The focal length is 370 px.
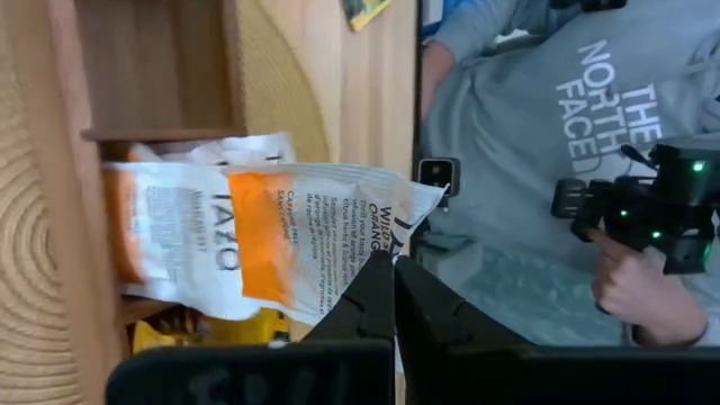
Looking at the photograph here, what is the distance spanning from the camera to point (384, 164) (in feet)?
1.326

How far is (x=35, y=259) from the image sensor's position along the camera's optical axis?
0.550 feet

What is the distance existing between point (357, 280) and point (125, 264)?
0.139m

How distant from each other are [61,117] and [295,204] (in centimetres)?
12.9

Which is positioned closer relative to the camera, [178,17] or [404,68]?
[178,17]

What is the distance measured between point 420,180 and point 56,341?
1.177 feet

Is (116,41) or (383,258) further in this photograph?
(116,41)

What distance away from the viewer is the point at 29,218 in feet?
0.539

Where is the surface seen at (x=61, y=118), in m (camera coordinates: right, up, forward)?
(-0.141, 0.041, 0.168)

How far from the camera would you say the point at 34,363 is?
17.1 cm

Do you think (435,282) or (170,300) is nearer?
(435,282)

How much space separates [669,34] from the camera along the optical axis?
51.4 centimetres

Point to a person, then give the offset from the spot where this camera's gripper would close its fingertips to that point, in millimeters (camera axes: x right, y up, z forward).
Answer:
(563, 169), offset (317, 80, 484)

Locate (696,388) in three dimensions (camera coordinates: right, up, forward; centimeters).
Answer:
(3.4, -1.9, 3.7)

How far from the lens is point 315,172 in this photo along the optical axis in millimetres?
128

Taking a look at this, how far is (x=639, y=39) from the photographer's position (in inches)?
20.73

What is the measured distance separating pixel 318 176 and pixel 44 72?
142mm

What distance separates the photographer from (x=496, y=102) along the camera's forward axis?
2.141 feet
